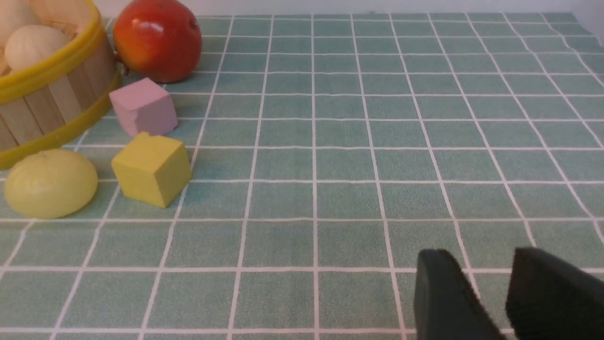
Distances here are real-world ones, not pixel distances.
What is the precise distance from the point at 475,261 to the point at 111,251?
9.27 inches

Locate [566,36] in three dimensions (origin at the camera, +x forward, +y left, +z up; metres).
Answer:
(0.498, -0.296, 0.164)

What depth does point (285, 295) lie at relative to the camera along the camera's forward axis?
0.844 ft

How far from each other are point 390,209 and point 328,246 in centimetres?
5.6

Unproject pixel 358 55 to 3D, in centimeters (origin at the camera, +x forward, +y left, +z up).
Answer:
(47.2, -5.3, 13.5)

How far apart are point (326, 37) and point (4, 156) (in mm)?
342

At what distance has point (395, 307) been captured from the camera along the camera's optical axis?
252 mm

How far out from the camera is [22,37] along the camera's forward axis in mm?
356

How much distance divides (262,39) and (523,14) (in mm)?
330

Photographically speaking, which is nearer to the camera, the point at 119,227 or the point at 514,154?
the point at 119,227

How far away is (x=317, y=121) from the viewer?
15.16 inches

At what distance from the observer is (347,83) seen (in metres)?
0.431

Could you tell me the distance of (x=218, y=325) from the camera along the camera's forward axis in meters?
0.244

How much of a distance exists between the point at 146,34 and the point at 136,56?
0.075ft

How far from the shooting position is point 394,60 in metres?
0.463

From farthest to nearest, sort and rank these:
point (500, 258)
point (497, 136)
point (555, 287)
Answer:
point (497, 136), point (500, 258), point (555, 287)

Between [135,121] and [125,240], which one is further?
[135,121]

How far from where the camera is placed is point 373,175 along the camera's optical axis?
33.3cm

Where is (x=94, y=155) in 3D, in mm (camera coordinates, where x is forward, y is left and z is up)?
(350, 176, 18)

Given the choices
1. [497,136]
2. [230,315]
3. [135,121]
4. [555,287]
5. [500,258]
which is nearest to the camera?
[555,287]

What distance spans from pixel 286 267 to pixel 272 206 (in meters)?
0.054

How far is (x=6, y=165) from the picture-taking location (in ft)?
1.105

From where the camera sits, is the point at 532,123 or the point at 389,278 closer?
the point at 389,278
